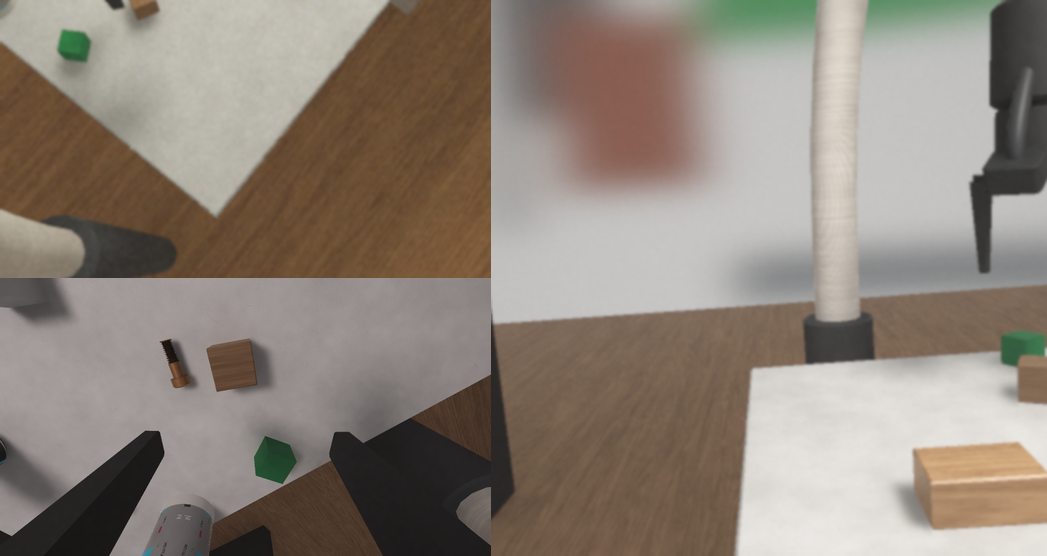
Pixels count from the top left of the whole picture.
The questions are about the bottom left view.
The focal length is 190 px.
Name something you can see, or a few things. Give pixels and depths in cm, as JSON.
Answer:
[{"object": "cube", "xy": [273, 460], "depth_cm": 18.0}, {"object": "bolt", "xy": [175, 366], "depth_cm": 15.9}, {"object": "block", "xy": [232, 365], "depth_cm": 14.0}]

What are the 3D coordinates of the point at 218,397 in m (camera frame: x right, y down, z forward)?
(-0.026, -0.018, 0.184)

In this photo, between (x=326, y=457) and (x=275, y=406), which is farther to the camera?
(x=326, y=457)

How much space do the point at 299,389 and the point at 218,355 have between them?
85 mm

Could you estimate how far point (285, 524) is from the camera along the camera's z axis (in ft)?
4.277

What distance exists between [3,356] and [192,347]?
161 mm

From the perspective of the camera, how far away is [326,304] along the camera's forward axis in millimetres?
153

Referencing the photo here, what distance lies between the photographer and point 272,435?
0.664 feet

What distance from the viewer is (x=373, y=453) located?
6.9 centimetres

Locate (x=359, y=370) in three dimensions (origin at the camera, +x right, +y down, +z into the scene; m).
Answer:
(0.103, -0.042, 0.175)

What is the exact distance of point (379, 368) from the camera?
0.573 ft

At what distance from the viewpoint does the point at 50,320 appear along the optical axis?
154mm

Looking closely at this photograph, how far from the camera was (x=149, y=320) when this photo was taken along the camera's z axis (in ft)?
0.509

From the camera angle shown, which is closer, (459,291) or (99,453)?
(459,291)

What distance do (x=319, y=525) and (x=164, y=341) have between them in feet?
4.994

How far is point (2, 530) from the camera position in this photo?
0.841ft

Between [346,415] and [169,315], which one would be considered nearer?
[169,315]

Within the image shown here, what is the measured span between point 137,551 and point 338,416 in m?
0.327
